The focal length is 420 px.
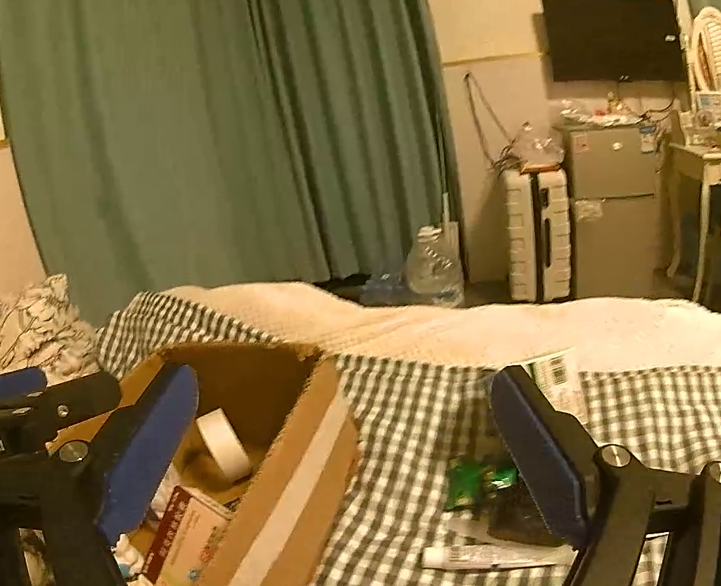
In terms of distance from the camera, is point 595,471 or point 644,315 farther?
point 644,315

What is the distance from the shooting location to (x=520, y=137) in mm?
1677

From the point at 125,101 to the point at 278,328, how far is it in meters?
1.095

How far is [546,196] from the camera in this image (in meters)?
1.562

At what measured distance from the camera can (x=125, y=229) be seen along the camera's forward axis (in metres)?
1.187

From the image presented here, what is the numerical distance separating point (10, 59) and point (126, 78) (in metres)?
0.474

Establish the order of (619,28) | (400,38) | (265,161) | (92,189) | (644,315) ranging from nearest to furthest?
(644,315) → (92,189) → (619,28) → (400,38) → (265,161)

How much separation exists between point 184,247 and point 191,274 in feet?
0.351

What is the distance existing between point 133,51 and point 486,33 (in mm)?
1584

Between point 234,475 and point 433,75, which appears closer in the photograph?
point 234,475

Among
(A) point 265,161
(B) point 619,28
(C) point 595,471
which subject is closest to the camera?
(C) point 595,471

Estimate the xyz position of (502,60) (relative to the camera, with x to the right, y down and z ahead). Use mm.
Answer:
(701, -1099, 1717)

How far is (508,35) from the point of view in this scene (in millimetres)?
1649

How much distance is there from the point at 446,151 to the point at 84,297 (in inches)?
69.04

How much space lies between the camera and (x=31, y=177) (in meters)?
0.846

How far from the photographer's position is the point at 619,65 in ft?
4.861

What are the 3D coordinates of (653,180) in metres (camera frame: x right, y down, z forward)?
(1.257, -0.439, 1.426)

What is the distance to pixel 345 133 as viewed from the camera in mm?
2149

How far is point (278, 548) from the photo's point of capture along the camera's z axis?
24.5 centimetres

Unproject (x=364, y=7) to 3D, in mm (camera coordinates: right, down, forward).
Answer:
(31, -1473, 1813)

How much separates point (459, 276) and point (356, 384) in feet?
4.491

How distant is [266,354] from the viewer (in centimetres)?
39.9
